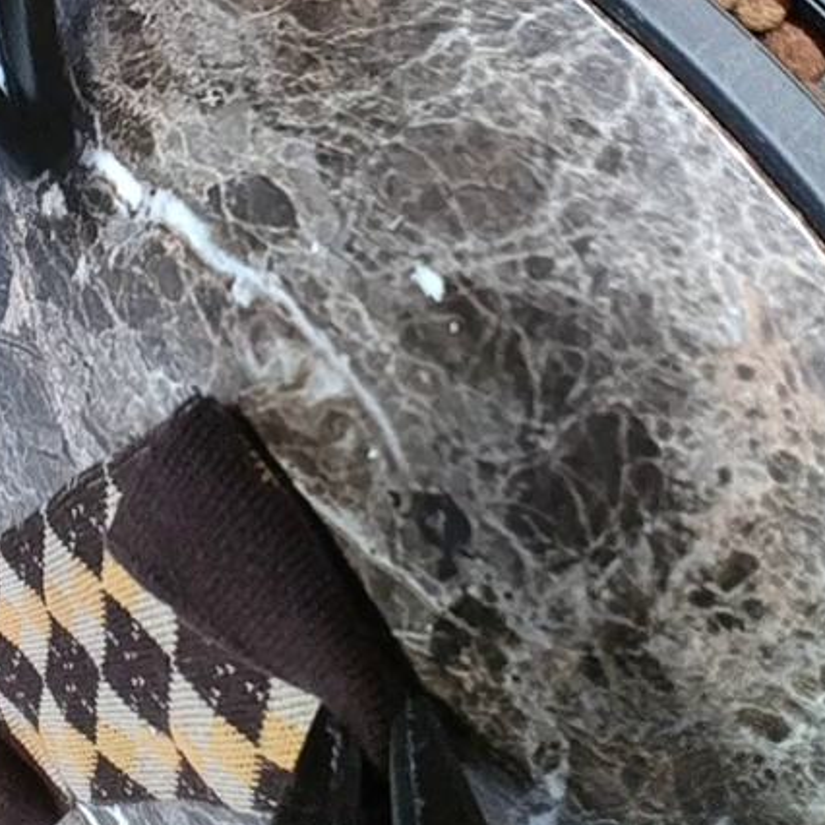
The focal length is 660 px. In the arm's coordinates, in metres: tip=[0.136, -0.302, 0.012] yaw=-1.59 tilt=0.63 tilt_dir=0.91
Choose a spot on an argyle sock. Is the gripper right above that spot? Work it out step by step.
Argyle sock: pixel (148, 641)
Where the gripper would land: (392, 710)
Error right in the picture ≈ -0.052 m
Error up in the picture ≈ 0.000 m
Picture right, in the arm's axes = (cos(yaw), sin(yaw)) = (cos(-1.59), sin(-1.59)) = (-0.019, -1.000)
Picture up, in the arm's axes = (-sin(yaw), cos(yaw)) = (1.000, -0.019)
Move = error right × picture right + error up × picture up = -0.052 × (-0.019, -1.000) + 0.000 × (1.000, -0.019) = (0.001, 0.052) m
Goal = tip + move = (0.136, -0.302) + (0.001, 0.052) = (0.137, -0.250) m
Distance to move = √(0.001² + 0.052²) = 0.052 m
Lined up (within 0.02 m)? 0.052 ≥ 0.02, so no
